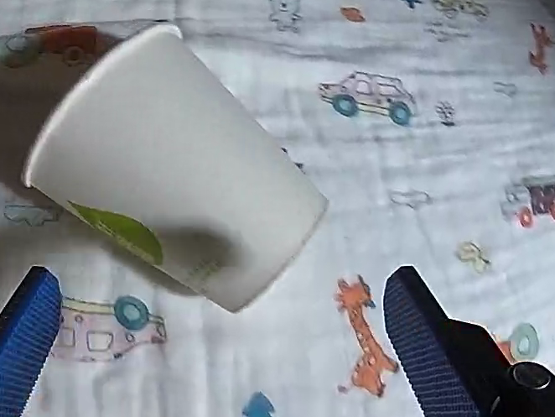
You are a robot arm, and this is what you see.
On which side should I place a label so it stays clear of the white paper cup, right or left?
Right
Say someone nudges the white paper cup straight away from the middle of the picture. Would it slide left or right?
Left
